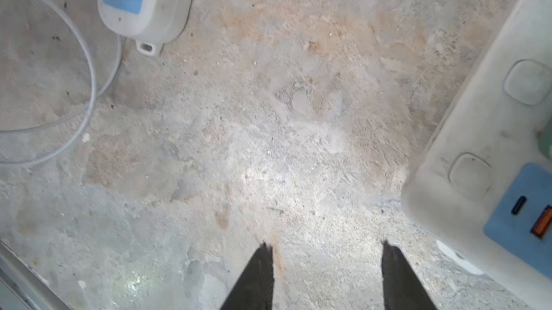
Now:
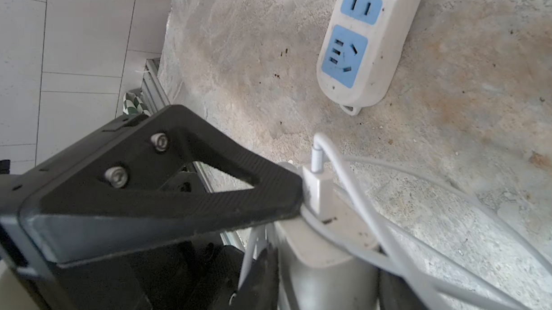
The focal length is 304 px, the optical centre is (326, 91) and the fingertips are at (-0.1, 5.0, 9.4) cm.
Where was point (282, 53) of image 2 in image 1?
[59, 9]
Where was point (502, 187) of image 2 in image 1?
[292, 80]
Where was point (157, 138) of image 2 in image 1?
out of view
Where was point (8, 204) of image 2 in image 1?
out of view
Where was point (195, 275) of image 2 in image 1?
out of view
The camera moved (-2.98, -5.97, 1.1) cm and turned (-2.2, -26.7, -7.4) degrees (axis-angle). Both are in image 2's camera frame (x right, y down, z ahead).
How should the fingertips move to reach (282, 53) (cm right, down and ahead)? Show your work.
In image 1: (59, 9)
Lens distortion: small
Without the rotation = (59, 9) rotated by (2.2, 26.7, 7.4) degrees = (255, -3)
Parallax in y = -3 - 53 = -56 px
Pixels from centre = -3 - 91 = -94 px
Depth = (focal length * move down - pixels from centre * move ahead) / parallax = (304 * (-5.97) - (-94) * 1.1) / (-56) = (-1814.88 - (-103.4)) / (-56) = -1711.48 / (-56) = 30.6 cm
Right of the camera ~ -4.5 cm
Down from the camera ~ -3.5 cm
Offset = (right, down, depth) - fingertips = (-4.5, -3.5, 30.6) - (-0.1, 5.0, 9.4) = (-4.4, -8.5, 21.2) cm
Would closing now pinch that exact spot? no
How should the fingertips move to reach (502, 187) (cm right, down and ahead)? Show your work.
In image 1: (292, 80)
Lens distortion: small
Without the rotation = (292, 80) rotated by (2.2, 26.7, 7.4) degrees = (441, 72)
Parallax in y = 72 - 187 = -115 px
Pixels from centre = 72 - 91 = -19 px
Depth = (focal length * move down - pixels from centre * move ahead) / parallax = (304 * (-5.97) - (-19) * 1.1) / (-115) = (-1814.88 - (-20.9)) / (-115) = -1793.98 / (-115) = 15.6 cm
Right of the camera ~ 9.1 cm
Down from the camera ~ 4.6 cm
Offset = (right, down, depth) - fingertips = (9.1, 4.6, 15.6) - (-0.1, 5.0, 9.4) = (9.2, -0.4, 6.2) cm
Would closing now pinch that exact spot? no
